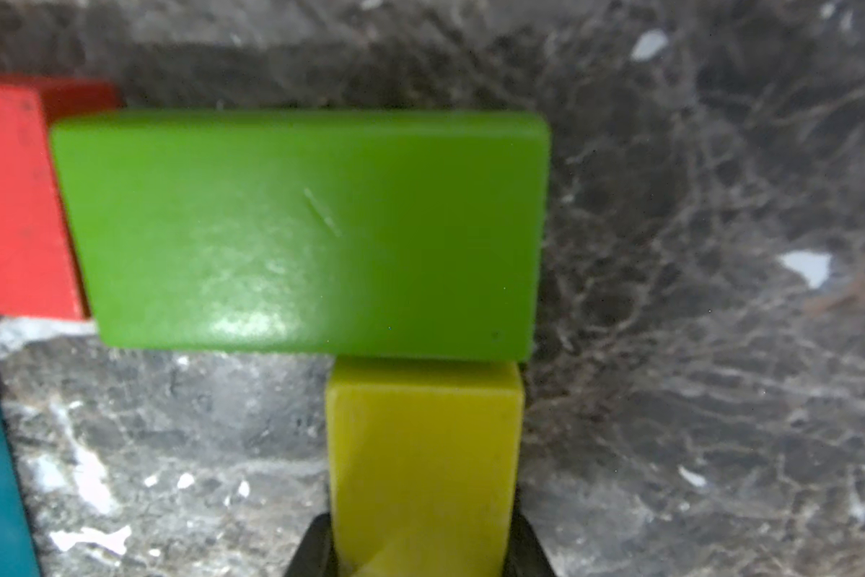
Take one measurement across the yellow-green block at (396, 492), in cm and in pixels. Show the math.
Actual size: about 2.8 cm
Edge pixels: (331, 491), (512, 496)
Size in the image = sqrt((512 - 331)^2 + (496 - 491)^2) = 181 px
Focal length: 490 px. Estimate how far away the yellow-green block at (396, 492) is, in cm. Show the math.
Depth = focal length * actual size / size in the image = 490 * 2.8 / 181 = 7.6 cm
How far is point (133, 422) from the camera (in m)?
0.093
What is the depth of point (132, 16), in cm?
6.8
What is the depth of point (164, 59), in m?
0.070
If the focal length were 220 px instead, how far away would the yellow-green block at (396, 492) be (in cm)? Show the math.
Depth = focal length * actual size / size in the image = 220 * 2.8 / 181 = 3.4 cm
